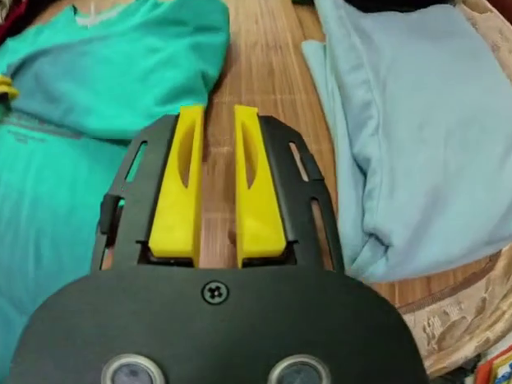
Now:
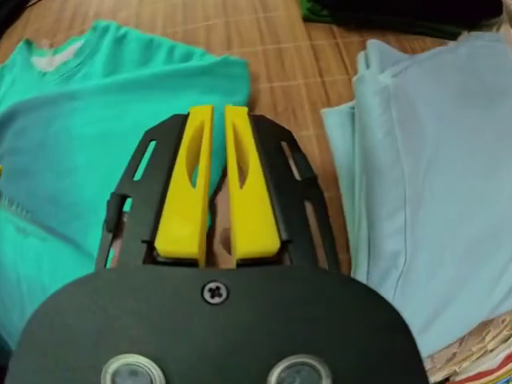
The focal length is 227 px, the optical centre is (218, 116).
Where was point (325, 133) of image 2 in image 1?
[306, 64]
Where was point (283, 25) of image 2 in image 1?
[278, 6]
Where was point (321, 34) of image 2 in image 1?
[306, 12]
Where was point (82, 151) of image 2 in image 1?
[108, 68]
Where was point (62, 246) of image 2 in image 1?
[60, 145]
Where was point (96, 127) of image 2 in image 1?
[125, 52]
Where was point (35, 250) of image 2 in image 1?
[29, 155]
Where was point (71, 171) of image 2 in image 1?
[94, 82]
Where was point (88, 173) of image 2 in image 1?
[109, 82]
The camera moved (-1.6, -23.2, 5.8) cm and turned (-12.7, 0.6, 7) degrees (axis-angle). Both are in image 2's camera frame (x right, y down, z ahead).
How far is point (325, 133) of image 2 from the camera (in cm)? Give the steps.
Same point in image 1: (306, 64)
Lens distortion: too large to triangulate
Estimated depth ≈ 32.0 cm
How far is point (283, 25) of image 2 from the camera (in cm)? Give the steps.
Same point in image 1: (278, 6)
Lens distortion: too large to triangulate
Estimated depth ≈ 38.7 cm
